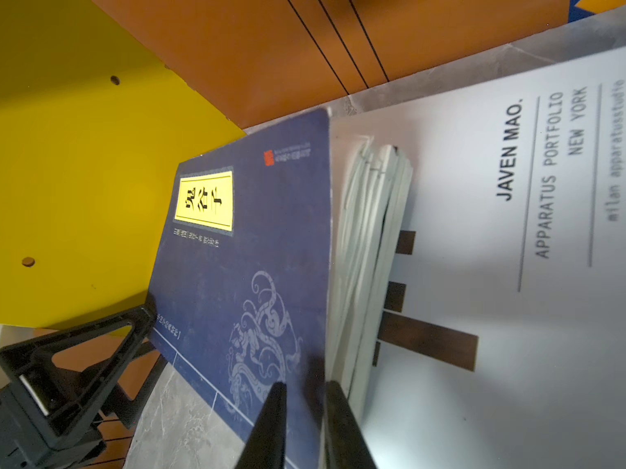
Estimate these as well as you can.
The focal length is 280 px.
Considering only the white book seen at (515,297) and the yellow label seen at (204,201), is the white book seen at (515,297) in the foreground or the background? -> the foreground
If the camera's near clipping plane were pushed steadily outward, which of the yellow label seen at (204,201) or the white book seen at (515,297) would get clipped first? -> the white book
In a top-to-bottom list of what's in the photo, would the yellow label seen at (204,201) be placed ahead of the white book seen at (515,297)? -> yes
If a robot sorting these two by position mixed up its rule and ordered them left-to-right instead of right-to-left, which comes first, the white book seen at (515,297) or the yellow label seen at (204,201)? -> the yellow label
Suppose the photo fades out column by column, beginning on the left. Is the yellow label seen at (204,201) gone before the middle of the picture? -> yes
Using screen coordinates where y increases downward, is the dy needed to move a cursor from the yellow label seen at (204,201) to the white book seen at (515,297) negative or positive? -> positive
